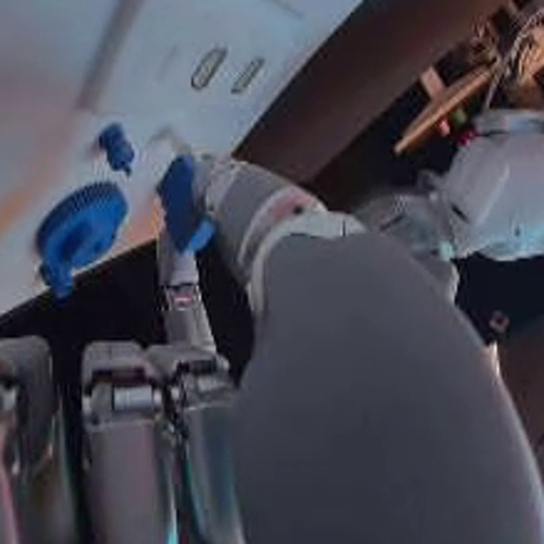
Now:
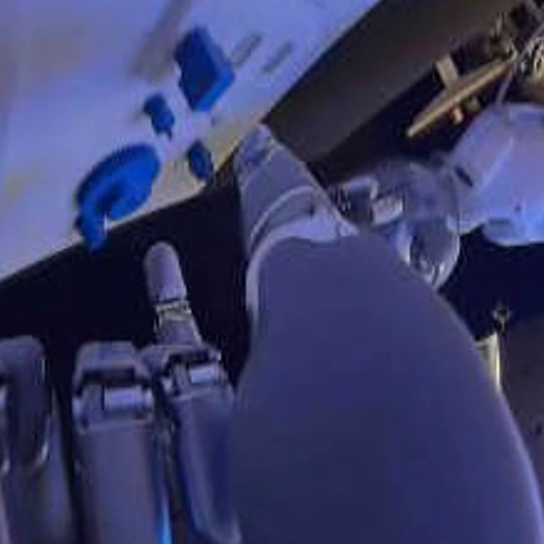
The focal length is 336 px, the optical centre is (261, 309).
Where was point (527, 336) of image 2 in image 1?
[527, 342]
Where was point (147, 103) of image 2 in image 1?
[102, 136]
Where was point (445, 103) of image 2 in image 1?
[432, 115]
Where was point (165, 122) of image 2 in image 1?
[124, 157]
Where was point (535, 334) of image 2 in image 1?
[534, 338]
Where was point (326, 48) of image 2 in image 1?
[303, 63]
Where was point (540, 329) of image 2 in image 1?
[539, 332]
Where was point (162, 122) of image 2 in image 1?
[121, 157]
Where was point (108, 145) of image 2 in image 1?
[62, 186]
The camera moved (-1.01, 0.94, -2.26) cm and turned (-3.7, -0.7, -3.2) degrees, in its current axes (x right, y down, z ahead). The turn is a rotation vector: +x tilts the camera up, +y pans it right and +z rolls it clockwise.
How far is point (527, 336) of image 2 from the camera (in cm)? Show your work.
Match in image 1: (527, 342)
Lens distortion: too large to triangulate
Depth by eye ≈ 225.0 cm
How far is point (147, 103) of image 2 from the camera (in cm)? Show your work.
Match in image 1: (102, 136)
Lens distortion: too large to triangulate
Depth by eye ≈ 16.3 cm
